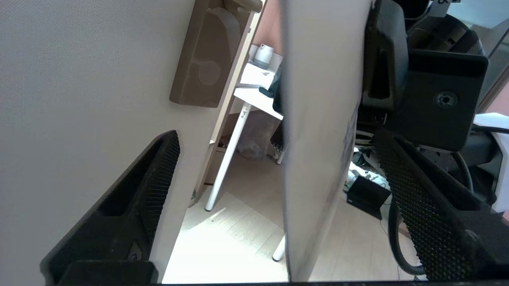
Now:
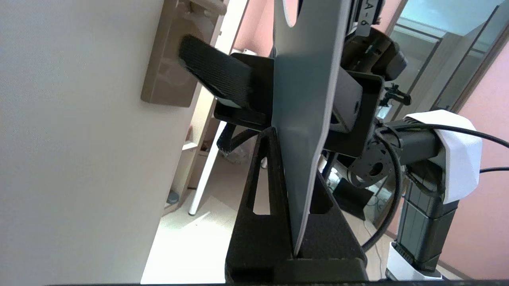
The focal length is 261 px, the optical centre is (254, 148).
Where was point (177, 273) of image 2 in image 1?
[195, 268]
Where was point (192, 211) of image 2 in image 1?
[209, 207]
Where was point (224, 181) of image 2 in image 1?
[238, 177]
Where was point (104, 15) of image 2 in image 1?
[137, 14]
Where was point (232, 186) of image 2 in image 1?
[246, 182]
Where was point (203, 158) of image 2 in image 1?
[220, 154]
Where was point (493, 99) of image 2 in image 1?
out of view
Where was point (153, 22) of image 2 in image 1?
[184, 20]
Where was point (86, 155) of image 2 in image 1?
[115, 157]
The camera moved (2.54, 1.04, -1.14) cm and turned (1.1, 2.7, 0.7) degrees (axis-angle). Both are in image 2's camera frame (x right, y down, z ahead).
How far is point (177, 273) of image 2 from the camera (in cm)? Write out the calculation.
Match in image 1: (195, 268)
Lens distortion: small
Corrected for the turn = (195, 268) rotated by (-1.1, -2.7, -0.7) degrees = (183, 276)
Disparity in x = 183 - 177 = 6 px, too small to triangulate
Depth: about 111.8 cm
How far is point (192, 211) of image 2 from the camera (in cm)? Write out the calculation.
Match in image 1: (209, 207)
Lens distortion: small
Corrected for the turn = (209, 207) rotated by (-1.1, -2.7, -0.7) degrees = (197, 213)
Disparity in x = 197 - 192 = 5 px, too small to triangulate
Depth: about 146.3 cm
